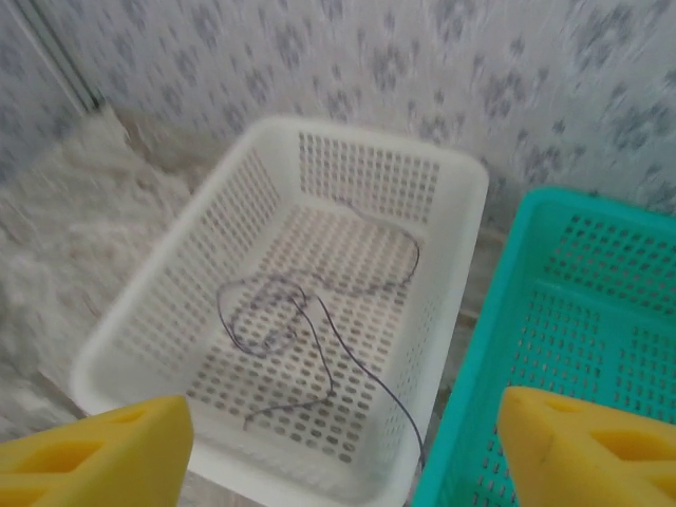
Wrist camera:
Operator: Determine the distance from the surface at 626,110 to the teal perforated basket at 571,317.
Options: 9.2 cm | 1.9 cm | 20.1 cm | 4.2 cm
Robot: 20.1 cm
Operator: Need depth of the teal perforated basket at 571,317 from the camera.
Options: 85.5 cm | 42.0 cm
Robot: 42.0 cm
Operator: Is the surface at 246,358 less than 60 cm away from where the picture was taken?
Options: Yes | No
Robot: Yes
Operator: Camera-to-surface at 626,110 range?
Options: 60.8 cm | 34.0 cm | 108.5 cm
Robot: 34.0 cm
